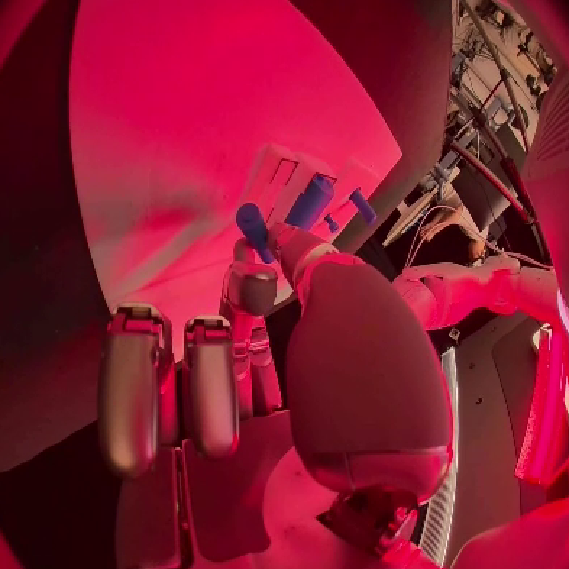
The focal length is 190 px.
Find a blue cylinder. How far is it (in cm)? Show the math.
Position in the image: (316, 196)
Edges: (300, 196), (321, 211)
Size in the image = √((321 - 300)² + (211 - 196)²) = 26 px
Physical size ≈ 2.0 cm
Depth = focal length · physical size / size in the image = 190 · 2.0 / 26 = 14.6 cm
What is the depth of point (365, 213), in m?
0.234
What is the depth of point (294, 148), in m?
0.128
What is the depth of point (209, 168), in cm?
9.9
